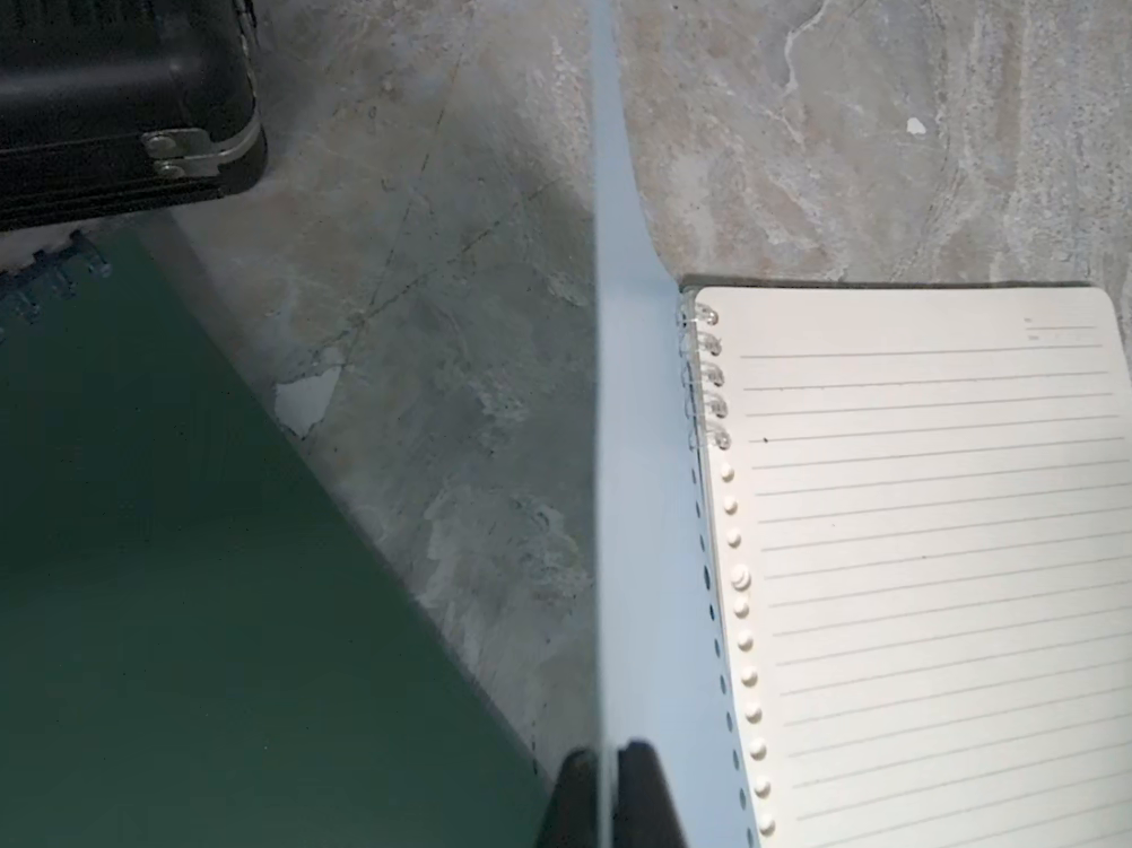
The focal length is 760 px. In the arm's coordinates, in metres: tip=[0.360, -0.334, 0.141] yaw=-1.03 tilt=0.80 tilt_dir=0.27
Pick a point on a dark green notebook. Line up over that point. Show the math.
Dark green notebook: at (9, 710)
Going straight down, the gripper lands at: (495, 666)
Gap right in the image ≈ -0.114 m
Gap up in the image ≈ -0.006 m
Image right, in the arm's axes = (cos(yaw), sin(yaw)) = (cos(-1.03), sin(-1.03)) = (0.515, -0.857)
Image up, in the arm's axes = (-sin(yaw), cos(yaw)) = (0.857, 0.515)
Move = gap right × image right + gap up × image up = -0.114 × (0.515, -0.857) + (-0.006) × (0.857, 0.515) = (-0.064, 0.095) m
Target = tip + move = (0.360, -0.334) + (-0.064, 0.095) = (0.296, -0.239) m
Distance to move = √((-0.064)² + 0.095²) = 0.115 m
Lined up before moving (within 0.02 m)? 0.115 ≥ 0.02, so no
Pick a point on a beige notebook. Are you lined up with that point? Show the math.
Beige notebook: at (989, 748)
Going straight down, the gripper lands at: (495, 666)
Gap right in the image ≈ 0.159 m
Gap up in the image ≈ -0.028 m
Image right, in the arm's axes = (cos(yaw), sin(yaw)) = (cos(-1.03), sin(-1.03)) = (0.515, -0.857)
Image up, in the arm's axes = (-sin(yaw), cos(yaw)) = (0.857, 0.515)
Move = gap right × image right + gap up × image up = 0.159 × (0.515, -0.857) + (-0.028) × (0.857, 0.515) = (0.058, -0.151) m
Target = tip + move = (0.360, -0.334) + (0.058, -0.151) = (0.418, -0.485) m
Distance to move = √(0.058² + (-0.151)²) = 0.162 m
Lined up (within 0.02 m)? 0.162 ≥ 0.02, so no
